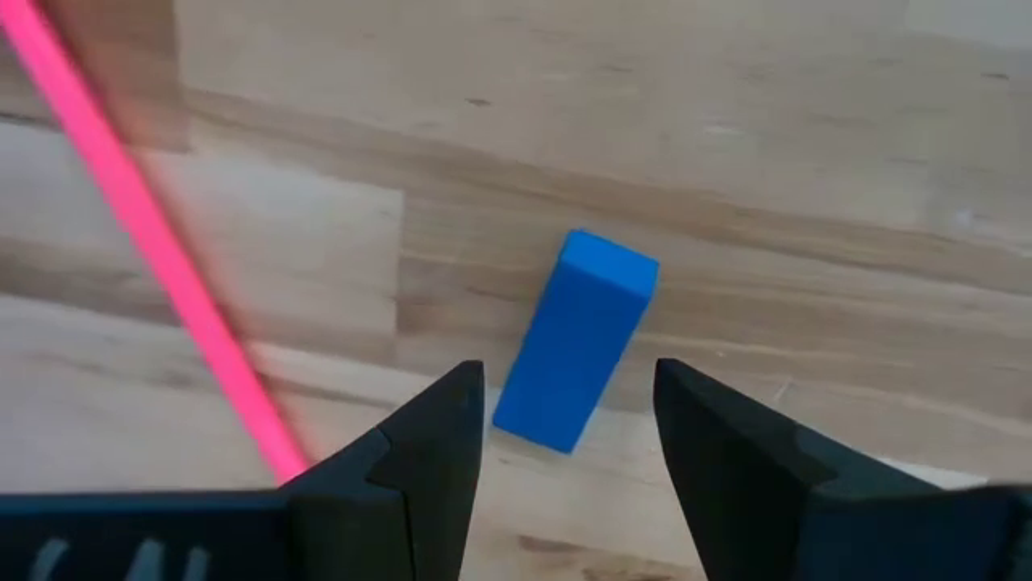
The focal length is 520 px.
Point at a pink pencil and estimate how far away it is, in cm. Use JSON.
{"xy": [44, 57], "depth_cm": 10.6}
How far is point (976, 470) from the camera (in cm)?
11.8
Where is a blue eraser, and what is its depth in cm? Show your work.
Location: (600, 289)
Opposite edges: (531, 324), (617, 361)
Size in the image = √((617 - 531)² + (361 - 324)²) = 94 px
Real size ≈ 2.0 cm
Depth = focal length × real size / size in the image = 520 × 2.0 / 94 = 11.1 cm
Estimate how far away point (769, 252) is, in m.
0.106
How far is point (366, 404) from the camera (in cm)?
13.1
